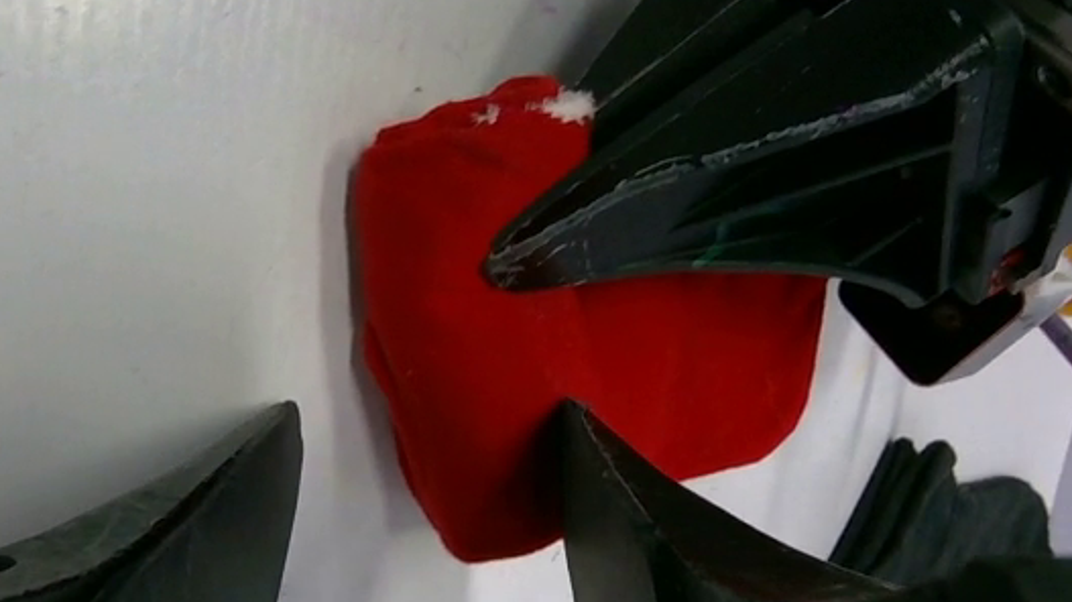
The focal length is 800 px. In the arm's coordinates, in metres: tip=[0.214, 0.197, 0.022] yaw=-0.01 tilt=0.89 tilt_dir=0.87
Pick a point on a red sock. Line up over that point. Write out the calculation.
Red sock: pixel (692, 363)
Going straight down, the gripper lands at: (425, 422)
Gap right in the picture ≈ 0.085 m
Gap up in the picture ≈ -0.004 m
Picture right, in the arm's axes = (cos(yaw), sin(yaw)) = (cos(-0.01), sin(-0.01)) = (1.000, -0.010)
Picture up, in the arm's axes = (-sin(yaw), cos(yaw)) = (0.010, 1.000)
Move = gap right * picture right + gap up * picture up = 0.085 * (1.000, -0.010) + (-0.004) * (0.010, 1.000) = (0.085, -0.005) m
Goal = tip + move = (0.214, 0.197) + (0.085, -0.005) = (0.299, 0.192) m
Distance to move = sqrt(0.085^2 + (-0.005)^2) = 0.085 m
Already lined up (within 0.02 m)? 0.085 >= 0.02, so no
